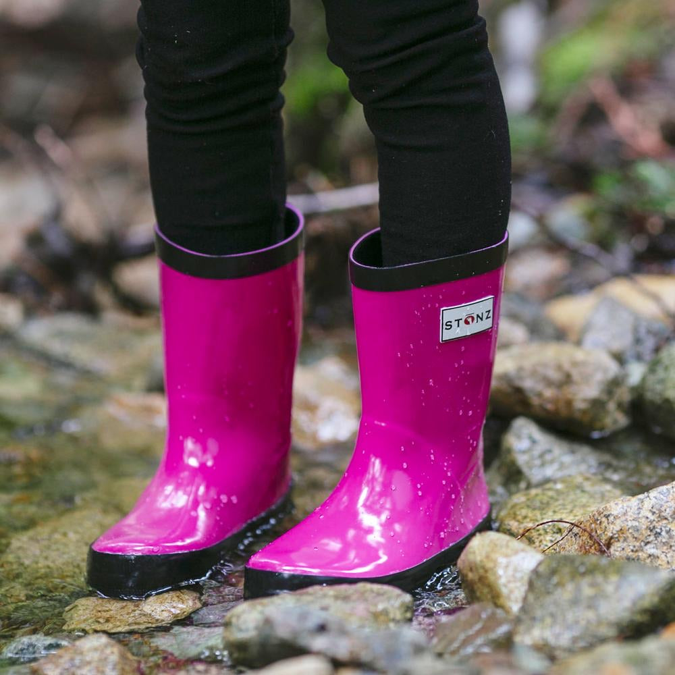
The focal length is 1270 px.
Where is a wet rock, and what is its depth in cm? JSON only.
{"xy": [332, 602], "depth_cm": 63.1}
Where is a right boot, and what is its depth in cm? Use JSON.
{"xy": [214, 416], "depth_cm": 77.1}
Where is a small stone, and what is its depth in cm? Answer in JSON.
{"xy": [561, 387], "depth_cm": 89.9}
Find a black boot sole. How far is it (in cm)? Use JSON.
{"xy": [397, 578], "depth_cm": 68.6}
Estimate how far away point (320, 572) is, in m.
0.670
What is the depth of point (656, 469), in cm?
84.6
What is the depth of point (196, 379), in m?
0.767
